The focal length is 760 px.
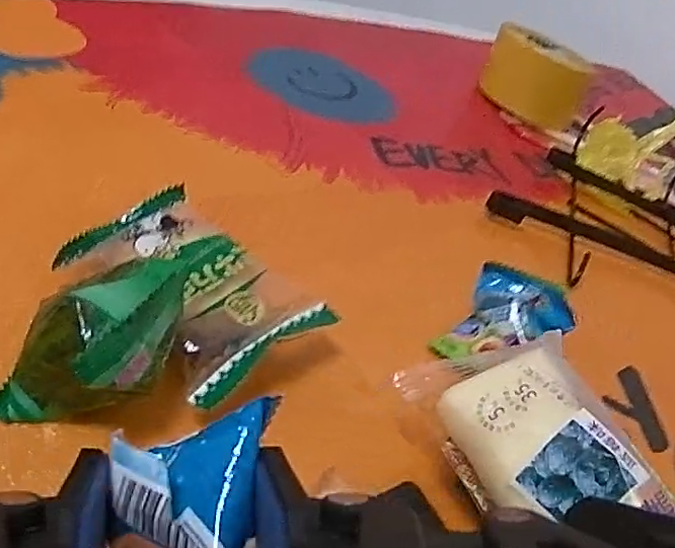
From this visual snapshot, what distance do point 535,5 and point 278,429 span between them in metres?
0.945

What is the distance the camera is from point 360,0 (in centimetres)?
133.2

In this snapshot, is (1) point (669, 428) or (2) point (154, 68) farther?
(2) point (154, 68)

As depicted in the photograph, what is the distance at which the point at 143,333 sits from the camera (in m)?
0.196

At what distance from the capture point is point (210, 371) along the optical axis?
22.5 centimetres

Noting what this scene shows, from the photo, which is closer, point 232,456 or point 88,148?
point 232,456

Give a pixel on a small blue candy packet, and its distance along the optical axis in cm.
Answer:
[516, 310], 29.4 cm

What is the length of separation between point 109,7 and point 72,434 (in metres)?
0.326

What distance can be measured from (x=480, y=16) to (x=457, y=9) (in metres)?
0.055

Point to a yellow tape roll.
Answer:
(536, 72)

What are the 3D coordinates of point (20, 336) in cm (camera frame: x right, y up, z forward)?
(-10.0, -2.0, 22.5)

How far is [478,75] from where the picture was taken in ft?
1.905

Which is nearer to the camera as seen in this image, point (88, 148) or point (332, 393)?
point (332, 393)

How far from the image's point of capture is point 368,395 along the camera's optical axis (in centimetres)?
26.5

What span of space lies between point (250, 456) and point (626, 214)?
1.332 ft

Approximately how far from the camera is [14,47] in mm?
363

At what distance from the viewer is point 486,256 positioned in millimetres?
369

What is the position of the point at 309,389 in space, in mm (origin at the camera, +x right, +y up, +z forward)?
(-9, -39, 256)

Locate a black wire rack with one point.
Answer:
(668, 239)

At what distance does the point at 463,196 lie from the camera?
409mm
